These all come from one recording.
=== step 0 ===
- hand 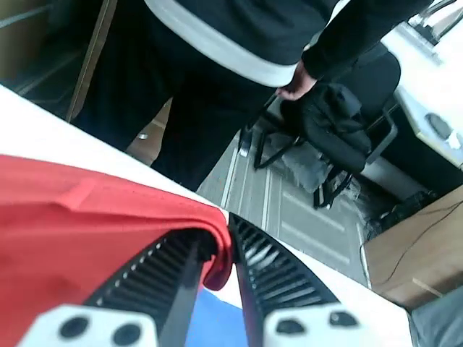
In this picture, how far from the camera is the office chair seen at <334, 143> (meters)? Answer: 1.78 m.
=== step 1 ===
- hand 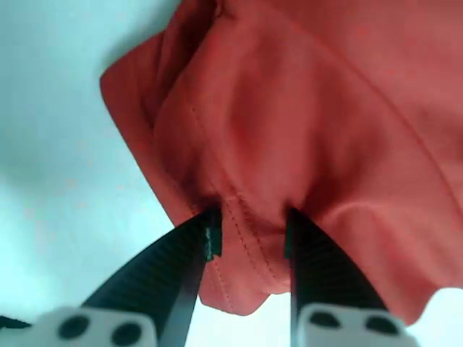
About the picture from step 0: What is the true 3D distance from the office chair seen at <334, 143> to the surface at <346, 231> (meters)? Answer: 0.61 m.
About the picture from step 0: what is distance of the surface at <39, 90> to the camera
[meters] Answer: 1.43 m.
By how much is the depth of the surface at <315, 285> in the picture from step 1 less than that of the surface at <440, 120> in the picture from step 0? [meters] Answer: 1.90 m.
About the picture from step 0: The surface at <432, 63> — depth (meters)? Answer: 2.28 m.
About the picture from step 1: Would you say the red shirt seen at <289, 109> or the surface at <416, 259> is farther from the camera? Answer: The surface at <416, 259>.
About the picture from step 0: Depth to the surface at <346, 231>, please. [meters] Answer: 2.04 m.
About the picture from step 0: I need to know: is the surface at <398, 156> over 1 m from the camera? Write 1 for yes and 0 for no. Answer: 1
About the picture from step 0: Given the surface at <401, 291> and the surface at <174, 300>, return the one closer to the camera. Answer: The surface at <174, 300>.
